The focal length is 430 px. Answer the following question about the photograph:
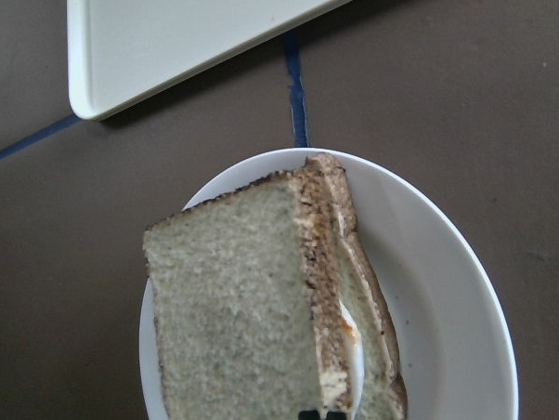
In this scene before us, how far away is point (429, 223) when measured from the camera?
0.583 ft

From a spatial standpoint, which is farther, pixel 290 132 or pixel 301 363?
pixel 290 132

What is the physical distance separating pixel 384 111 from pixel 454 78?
0.036 metres

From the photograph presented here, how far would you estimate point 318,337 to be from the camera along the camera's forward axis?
0.159 m

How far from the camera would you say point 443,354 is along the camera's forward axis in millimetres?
176

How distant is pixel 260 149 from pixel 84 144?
7.11 inches

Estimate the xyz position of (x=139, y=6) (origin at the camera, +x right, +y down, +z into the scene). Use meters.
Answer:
(-0.112, -0.163, 0.343)

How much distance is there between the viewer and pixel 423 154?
209 millimetres

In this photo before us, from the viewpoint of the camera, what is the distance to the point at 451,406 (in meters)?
0.171

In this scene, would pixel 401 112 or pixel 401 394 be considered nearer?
pixel 401 394

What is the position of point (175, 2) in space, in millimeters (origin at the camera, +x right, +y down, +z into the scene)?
(-77, -155, 319)

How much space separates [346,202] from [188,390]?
111 mm

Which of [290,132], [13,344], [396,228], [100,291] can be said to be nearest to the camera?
[396,228]

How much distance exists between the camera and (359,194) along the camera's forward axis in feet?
0.631

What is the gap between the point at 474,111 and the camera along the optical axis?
0.653ft

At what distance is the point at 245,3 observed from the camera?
0.280m

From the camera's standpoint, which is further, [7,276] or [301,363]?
[7,276]

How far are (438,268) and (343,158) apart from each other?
62mm

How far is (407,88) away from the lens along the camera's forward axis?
0.713 feet

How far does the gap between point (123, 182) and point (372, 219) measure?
21.4cm

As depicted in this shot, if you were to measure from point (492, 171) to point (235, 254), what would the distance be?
4.74 inches

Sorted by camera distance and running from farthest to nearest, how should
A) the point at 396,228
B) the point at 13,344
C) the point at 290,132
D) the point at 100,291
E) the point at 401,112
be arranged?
1. the point at 13,344
2. the point at 100,291
3. the point at 290,132
4. the point at 401,112
5. the point at 396,228

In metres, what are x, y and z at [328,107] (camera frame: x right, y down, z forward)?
(0.027, -0.058, 0.241)
